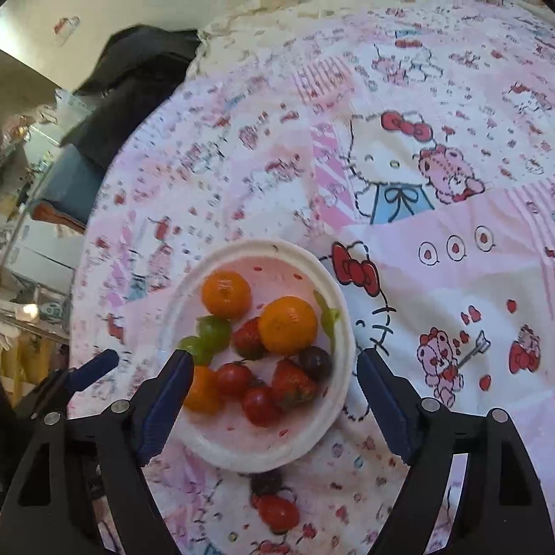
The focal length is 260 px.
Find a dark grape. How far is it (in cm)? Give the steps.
Location: (315, 362)
Opposite edges: (306, 372), (327, 351)
Size in the image = √((327 - 306)² + (372 - 351)²) = 30 px
True size ≈ 2.0 cm
Distance = focal length × true size / size in the image = 260 × 2.0 / 30 = 17.3 cm
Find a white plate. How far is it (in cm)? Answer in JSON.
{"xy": [340, 401], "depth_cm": 15.0}
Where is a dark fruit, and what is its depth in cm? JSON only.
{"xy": [264, 482], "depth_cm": 16.1}
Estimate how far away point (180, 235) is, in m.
0.30
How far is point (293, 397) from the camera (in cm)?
16.3
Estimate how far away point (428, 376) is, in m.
0.14
